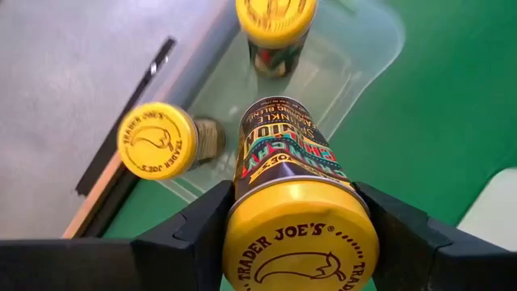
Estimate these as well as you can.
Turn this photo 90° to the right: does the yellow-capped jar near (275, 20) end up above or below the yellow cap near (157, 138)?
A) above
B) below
B
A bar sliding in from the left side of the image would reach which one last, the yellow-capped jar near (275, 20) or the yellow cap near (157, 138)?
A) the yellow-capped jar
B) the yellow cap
A
